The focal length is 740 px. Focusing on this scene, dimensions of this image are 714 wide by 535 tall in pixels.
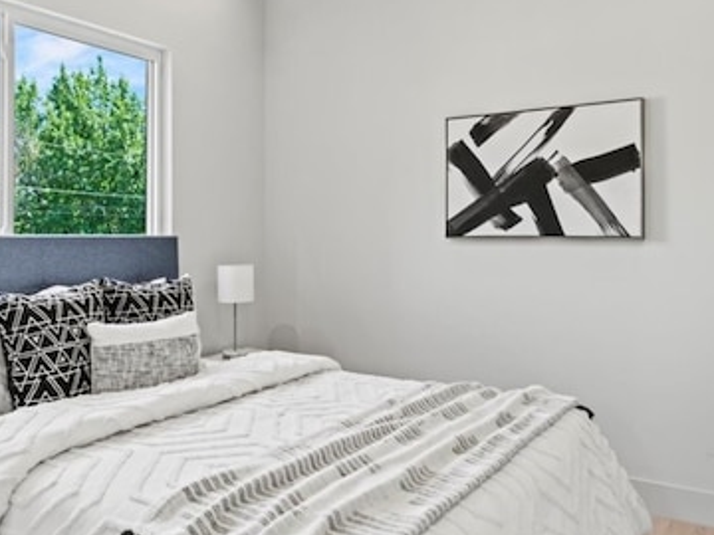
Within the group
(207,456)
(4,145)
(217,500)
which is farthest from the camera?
(4,145)

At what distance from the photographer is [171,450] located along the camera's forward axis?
1.93 meters

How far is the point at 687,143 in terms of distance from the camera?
337cm

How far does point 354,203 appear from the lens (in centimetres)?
423

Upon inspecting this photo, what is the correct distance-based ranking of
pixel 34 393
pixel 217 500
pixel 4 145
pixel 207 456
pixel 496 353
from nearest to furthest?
1. pixel 217 500
2. pixel 207 456
3. pixel 34 393
4. pixel 4 145
5. pixel 496 353

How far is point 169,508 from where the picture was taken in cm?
155

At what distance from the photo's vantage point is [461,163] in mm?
3866

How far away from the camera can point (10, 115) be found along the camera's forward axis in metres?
3.16

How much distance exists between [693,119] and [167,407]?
8.38ft

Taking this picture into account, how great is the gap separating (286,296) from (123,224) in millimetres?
1137

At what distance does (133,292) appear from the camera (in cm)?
291

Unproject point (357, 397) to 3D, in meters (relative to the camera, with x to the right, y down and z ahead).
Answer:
(0.00, 0.46, 2.66)

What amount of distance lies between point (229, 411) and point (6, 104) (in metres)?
1.79

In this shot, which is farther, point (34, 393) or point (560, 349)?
point (560, 349)

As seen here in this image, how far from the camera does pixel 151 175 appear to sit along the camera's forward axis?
3.90m

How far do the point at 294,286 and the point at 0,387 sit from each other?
7.29 feet

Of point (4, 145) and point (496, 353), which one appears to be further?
point (496, 353)

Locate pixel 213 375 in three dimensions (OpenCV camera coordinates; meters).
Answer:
(-0.55, 0.41, 2.76)

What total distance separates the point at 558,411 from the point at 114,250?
82.2 inches

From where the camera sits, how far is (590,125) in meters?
3.54

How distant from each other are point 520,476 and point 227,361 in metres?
1.59

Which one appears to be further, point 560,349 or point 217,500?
point 560,349

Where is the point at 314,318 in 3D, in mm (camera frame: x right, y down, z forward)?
(-259, 300, 4384)
